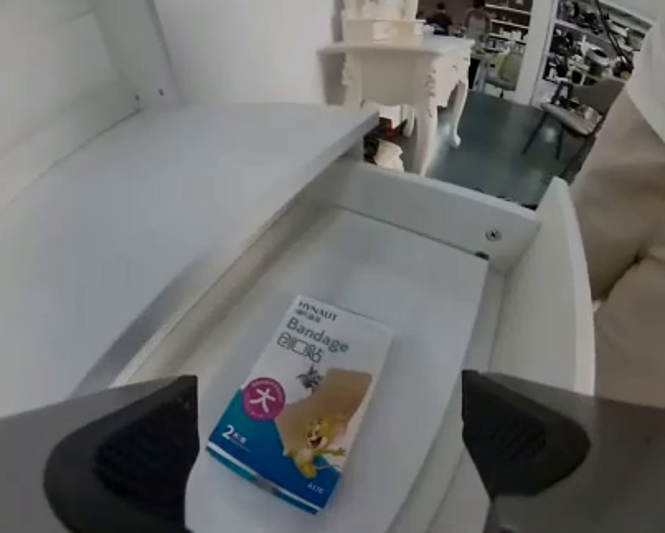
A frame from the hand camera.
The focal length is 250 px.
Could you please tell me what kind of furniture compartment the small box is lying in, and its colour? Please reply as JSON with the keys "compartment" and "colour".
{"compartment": "drawer", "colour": "white"}
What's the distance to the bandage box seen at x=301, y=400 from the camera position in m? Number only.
0.152
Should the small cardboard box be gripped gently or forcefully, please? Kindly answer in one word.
Gently
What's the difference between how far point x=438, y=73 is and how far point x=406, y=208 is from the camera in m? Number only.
0.429
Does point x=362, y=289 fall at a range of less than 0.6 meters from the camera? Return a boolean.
true
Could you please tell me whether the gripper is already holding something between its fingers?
No, it's empty.
